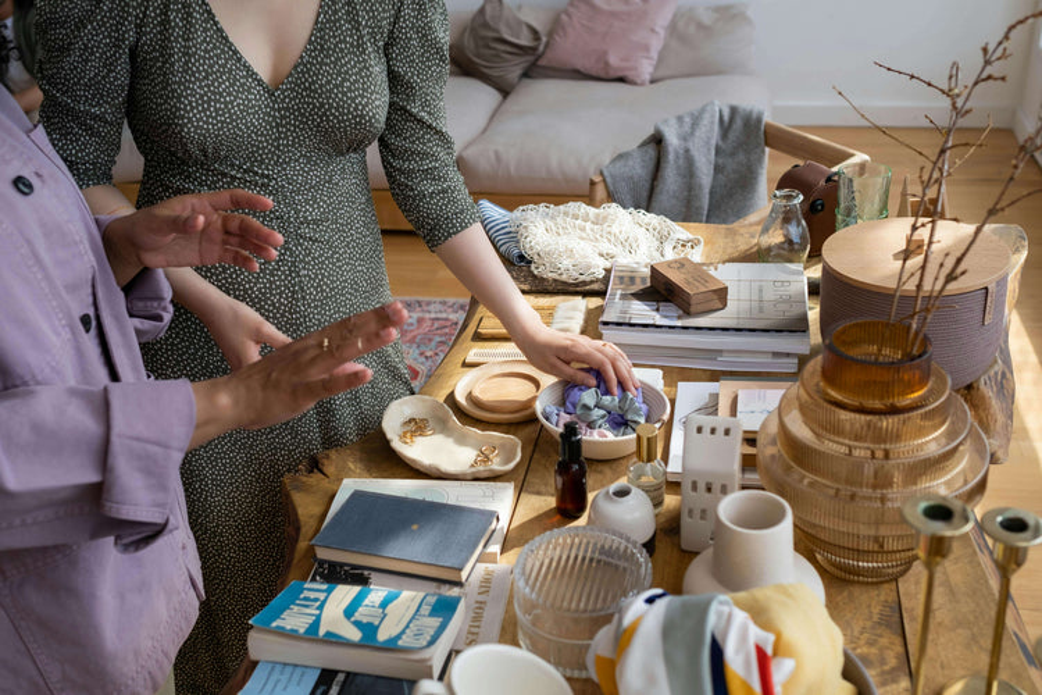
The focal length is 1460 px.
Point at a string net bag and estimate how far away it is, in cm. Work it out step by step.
Position in the image: (596, 239)
Edge pixels: (517, 238), (700, 241)
Span in the image = √((700 − 517)² + (241 − 238)²) = 183 px
Actual span ≈ 28.3 cm
Depth = focal length × actual span ÷ span in the image = 1460 × 28.3 ÷ 183 = 225.8 cm
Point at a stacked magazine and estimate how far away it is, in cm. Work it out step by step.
Position in the image: (716, 332)
Edge pixels: (599, 324), (807, 319)
Span in the image = √((807 − 599)² + (324 − 319)²) = 208 px
Actual span ≈ 27.9 cm
Depth = focal length × actual span ÷ span in the image = 1460 × 27.9 ÷ 208 = 195.8 cm
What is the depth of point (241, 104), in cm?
182.0
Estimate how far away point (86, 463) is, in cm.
137.2
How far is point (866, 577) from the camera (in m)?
1.55
